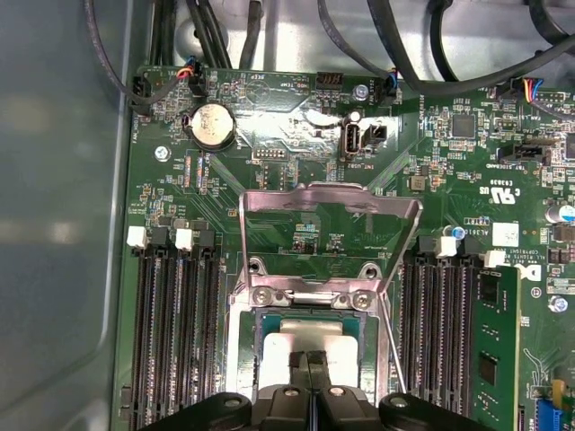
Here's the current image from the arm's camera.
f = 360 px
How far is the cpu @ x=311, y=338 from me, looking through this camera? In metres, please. 0.162 metres
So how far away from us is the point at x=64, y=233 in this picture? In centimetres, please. 12.9 centimetres
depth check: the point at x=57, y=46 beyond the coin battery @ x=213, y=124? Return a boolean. false
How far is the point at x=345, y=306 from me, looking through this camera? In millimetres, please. 166 millimetres
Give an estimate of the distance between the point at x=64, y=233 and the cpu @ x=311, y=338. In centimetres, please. 11.0 centimetres
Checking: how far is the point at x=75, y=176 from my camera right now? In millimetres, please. 134 millimetres
